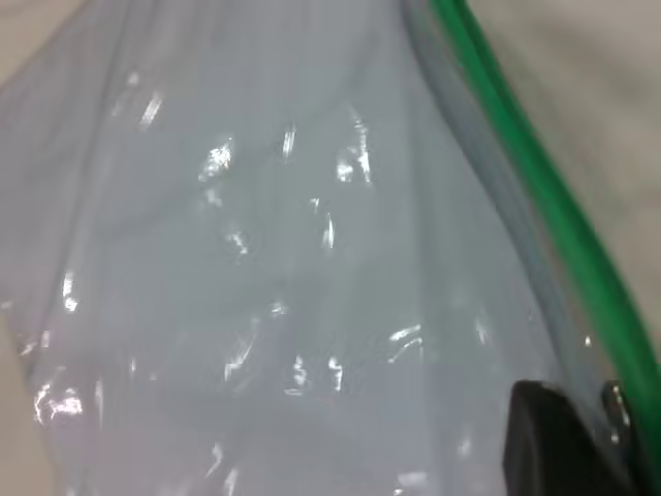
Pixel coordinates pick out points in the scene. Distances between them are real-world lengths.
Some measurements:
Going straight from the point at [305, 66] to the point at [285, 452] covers 142 millimetres.
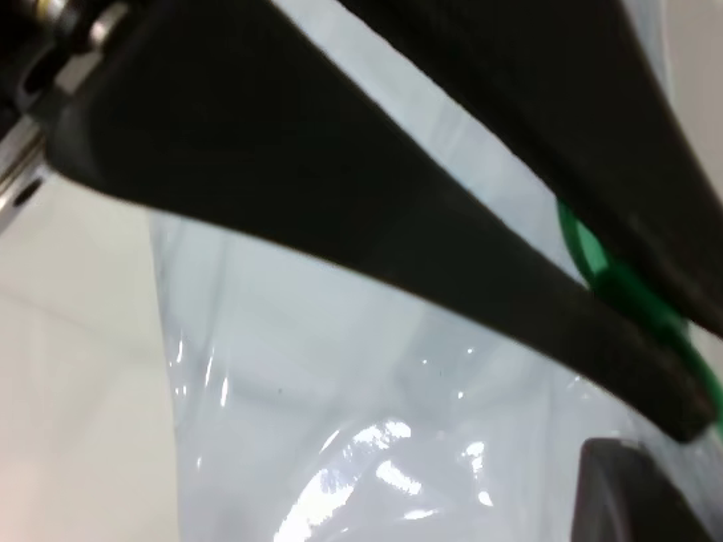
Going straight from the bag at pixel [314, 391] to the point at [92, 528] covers 112 millimetres.
